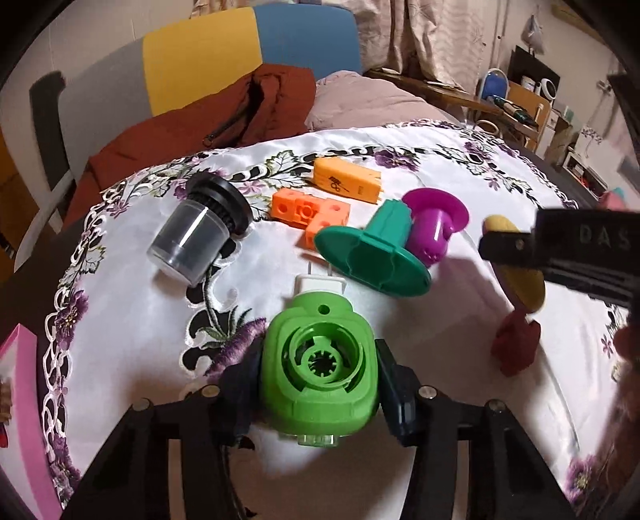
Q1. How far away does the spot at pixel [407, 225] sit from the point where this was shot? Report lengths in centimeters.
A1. Approximately 16 cm.

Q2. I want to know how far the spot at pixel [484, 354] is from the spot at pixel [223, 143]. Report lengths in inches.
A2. I get 23 in.

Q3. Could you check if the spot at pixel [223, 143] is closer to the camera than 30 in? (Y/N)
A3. Y

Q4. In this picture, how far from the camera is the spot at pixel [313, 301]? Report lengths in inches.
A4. Depth: 4 in.

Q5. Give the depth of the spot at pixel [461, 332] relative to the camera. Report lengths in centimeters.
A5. Roughly 14 cm from the viewpoint.

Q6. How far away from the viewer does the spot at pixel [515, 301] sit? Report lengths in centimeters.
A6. Roughly 11 cm from the viewpoint.

